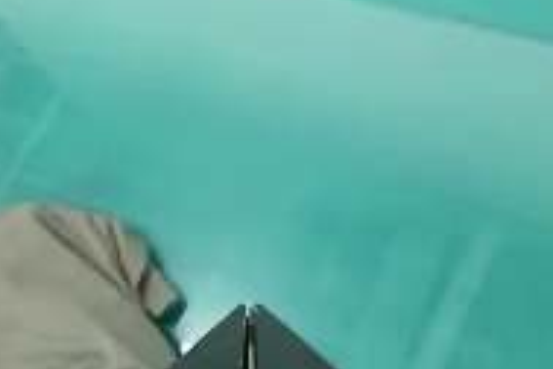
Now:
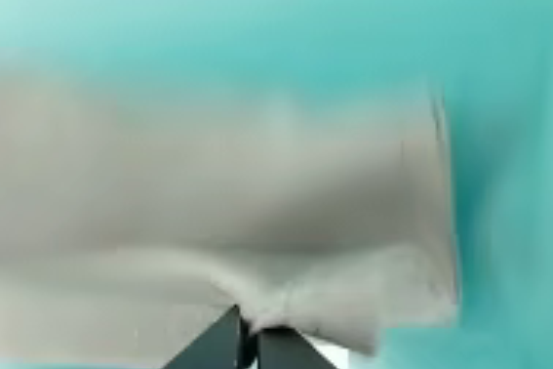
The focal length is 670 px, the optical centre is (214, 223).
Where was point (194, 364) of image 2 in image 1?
on the gripper
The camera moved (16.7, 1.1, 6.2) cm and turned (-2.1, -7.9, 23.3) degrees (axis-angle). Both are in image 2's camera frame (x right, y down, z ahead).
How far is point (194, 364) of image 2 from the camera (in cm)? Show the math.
Match in image 1: it moves with the camera, so can't triangulate
Depth by eye: about 12.9 cm
